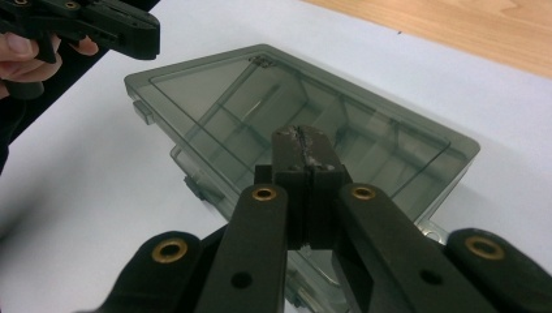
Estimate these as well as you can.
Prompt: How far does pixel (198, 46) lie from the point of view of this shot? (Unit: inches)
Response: 15.4 inches

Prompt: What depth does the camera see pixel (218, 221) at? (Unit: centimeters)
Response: 25.7 centimeters

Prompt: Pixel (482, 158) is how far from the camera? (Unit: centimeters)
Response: 20.2 centimeters

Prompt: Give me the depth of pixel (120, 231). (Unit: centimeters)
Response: 29.5 centimeters

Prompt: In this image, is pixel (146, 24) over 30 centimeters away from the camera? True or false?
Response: false

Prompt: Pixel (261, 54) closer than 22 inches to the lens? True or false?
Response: true

